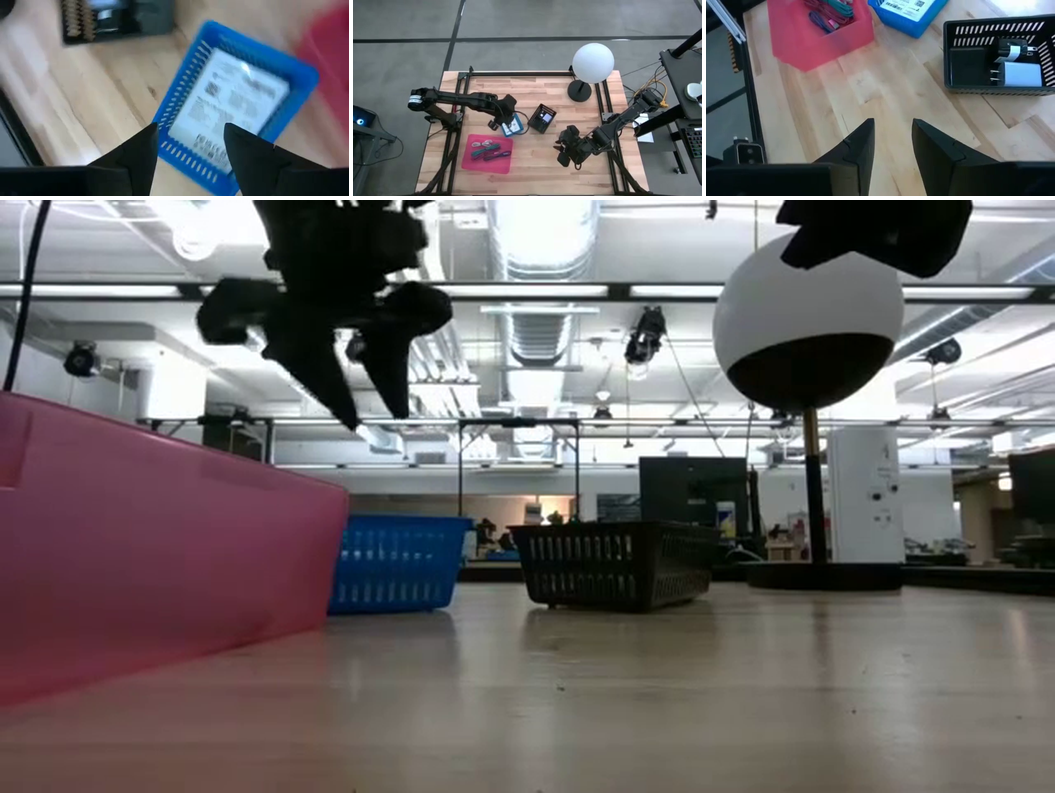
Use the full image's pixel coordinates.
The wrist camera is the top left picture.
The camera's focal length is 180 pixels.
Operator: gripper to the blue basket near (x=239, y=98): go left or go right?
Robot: Right.
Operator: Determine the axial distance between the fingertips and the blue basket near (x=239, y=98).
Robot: 0.080 m.
